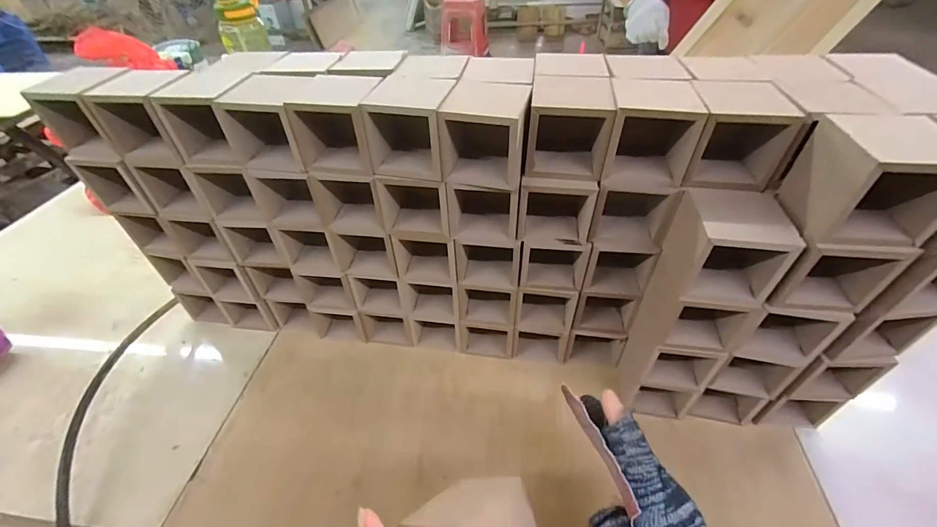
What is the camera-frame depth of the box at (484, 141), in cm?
33.5
